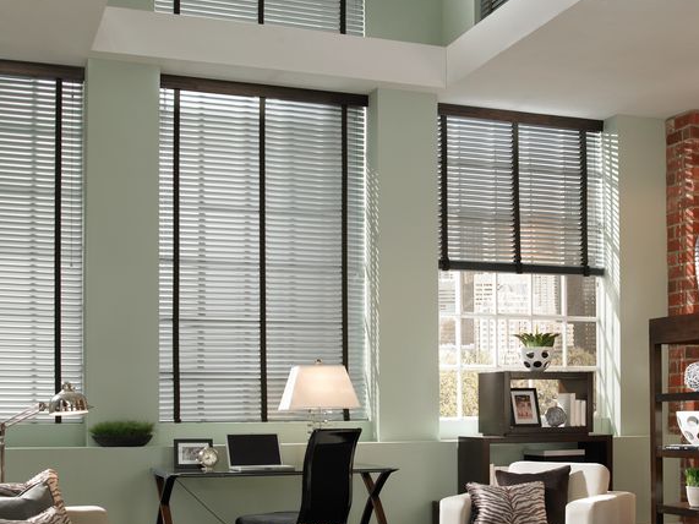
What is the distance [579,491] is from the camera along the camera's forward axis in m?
6.44

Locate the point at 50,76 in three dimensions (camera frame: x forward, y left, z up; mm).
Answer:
(7249, 1941, 1205)

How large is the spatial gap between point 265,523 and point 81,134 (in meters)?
2.84

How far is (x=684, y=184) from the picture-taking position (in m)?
8.22

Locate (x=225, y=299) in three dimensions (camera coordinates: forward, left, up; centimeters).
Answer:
(751, 84, -25)

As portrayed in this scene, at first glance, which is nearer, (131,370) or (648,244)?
(131,370)

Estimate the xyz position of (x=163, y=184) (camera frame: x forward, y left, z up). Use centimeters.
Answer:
(745, 125, 52)

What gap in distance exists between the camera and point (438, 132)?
8.16m

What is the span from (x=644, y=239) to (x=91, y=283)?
13.5 ft

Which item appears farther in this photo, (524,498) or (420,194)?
(420,194)

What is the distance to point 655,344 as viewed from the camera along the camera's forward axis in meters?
6.29

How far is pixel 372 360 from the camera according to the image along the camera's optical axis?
771 centimetres

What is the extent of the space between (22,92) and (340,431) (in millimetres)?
3071

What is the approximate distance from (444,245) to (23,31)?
326cm

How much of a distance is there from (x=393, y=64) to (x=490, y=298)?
1.90m

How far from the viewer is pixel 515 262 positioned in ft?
27.1

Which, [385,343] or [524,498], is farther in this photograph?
[385,343]

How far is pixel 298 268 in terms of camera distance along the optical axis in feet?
25.3

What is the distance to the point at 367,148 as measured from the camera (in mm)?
7940

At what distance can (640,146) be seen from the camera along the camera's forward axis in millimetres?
8383

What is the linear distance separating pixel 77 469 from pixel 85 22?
2670 mm
